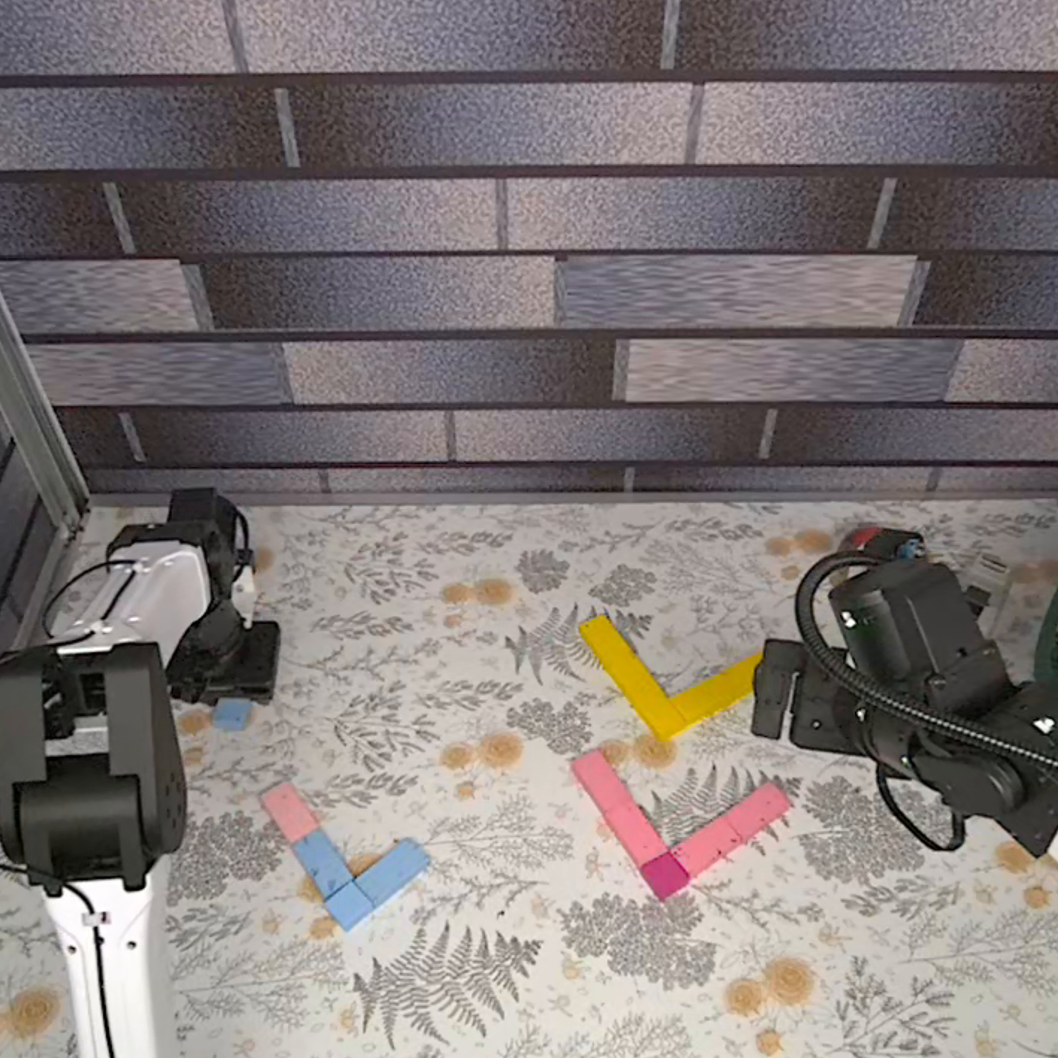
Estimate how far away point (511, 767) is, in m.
1.02
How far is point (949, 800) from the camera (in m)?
0.56
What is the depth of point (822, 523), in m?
1.22
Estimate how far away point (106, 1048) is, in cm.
63.7
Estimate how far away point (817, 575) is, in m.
0.61
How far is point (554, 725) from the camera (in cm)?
104.9
